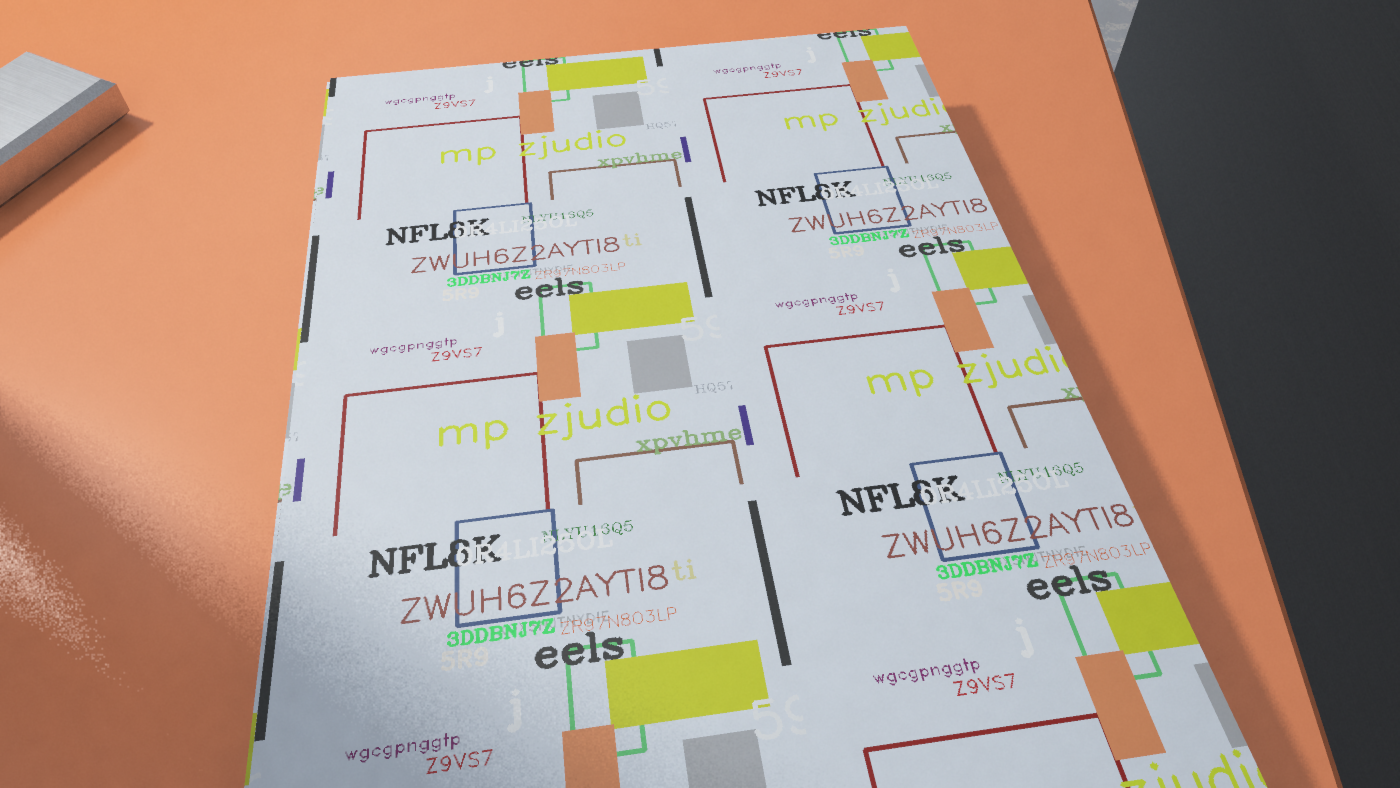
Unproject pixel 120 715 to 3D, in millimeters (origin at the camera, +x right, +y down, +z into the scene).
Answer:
(-95, 53, 175)

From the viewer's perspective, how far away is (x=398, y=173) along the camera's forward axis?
0.230 m

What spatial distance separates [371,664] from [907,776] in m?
0.079

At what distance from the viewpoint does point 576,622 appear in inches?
6.43

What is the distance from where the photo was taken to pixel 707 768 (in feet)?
0.490

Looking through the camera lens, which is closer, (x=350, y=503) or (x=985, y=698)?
(x=985, y=698)

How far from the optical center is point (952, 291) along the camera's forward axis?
0.207 meters

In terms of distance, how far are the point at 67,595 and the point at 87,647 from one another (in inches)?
0.48

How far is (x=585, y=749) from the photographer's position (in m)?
0.151

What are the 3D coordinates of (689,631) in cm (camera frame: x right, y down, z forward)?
(-0.2, 3.6, 16.2)

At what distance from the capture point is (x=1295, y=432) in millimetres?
728

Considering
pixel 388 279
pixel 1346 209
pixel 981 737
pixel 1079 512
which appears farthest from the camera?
pixel 1346 209

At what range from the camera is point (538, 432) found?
186 millimetres

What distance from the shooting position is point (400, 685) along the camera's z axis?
15.7 cm

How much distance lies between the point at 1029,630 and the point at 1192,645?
0.024 meters

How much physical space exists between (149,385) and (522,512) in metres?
0.096

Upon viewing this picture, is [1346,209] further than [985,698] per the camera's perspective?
Yes

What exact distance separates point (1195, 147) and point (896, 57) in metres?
0.763

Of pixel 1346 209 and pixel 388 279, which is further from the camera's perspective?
pixel 1346 209

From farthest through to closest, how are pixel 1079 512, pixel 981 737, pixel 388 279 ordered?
pixel 388 279, pixel 1079 512, pixel 981 737

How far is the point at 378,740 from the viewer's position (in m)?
0.152

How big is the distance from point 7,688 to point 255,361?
0.246ft

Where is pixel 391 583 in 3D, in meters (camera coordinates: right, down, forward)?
(-0.048, 0.030, 0.168)
